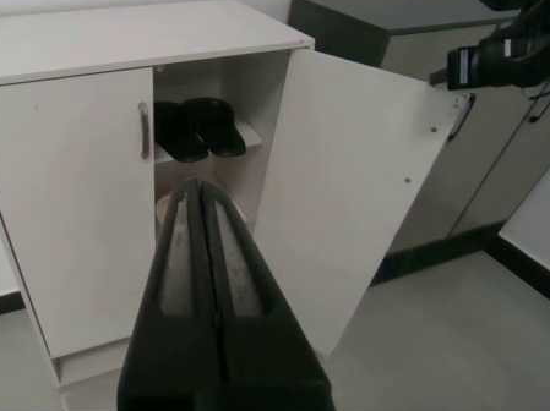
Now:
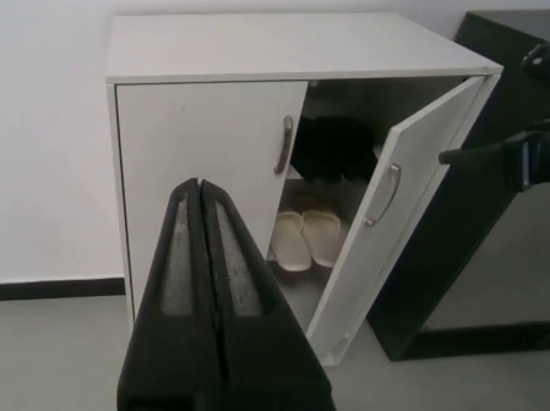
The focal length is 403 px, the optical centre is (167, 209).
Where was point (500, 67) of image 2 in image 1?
[312, 40]
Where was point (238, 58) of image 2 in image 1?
[84, 52]
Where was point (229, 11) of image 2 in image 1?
[80, 8]
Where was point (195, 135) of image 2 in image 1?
[55, 132]
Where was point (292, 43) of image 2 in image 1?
[137, 33]
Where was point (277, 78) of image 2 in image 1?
[122, 68]
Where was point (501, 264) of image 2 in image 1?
hidden
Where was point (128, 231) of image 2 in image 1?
[9, 239]
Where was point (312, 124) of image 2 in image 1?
[180, 108]
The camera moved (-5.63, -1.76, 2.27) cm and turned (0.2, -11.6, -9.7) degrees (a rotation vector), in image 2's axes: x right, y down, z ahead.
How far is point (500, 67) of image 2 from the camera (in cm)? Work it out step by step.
In image 1: (312, 40)
Lens distortion: small
Corrected for the turn = (312, 40) rotated by (-0.2, 11.6, 9.7) degrees = (443, 60)
Shift in x = 443 - 500 = -57 px
Pixels from centre = 443 - 167 = 276 px
Depth = (focal length * move right - pixels from centre * move ahead) / shift = (403 * (-5.63) - 276 * 2.27) / (-57) = (-2268.89 - 626.52) / (-57) = -2895.41 / (-57) = 50.8 cm
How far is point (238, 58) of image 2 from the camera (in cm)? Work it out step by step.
In image 1: (84, 52)
Lens distortion: small
Corrected for the turn = (84, 52) rotated by (-0.2, 11.6, 9.7) degrees = (193, 51)
Shift in x = 193 - 238 = -45 px
Pixels from centre = 193 - 167 = 26 px
Depth = (focal length * move right - pixels from centre * move ahead) / shift = (403 * (-5.63) - 26 * 2.27) / (-45) = (-2268.89 - 59.02) / (-45) = -2327.91 / (-45) = 51.7 cm
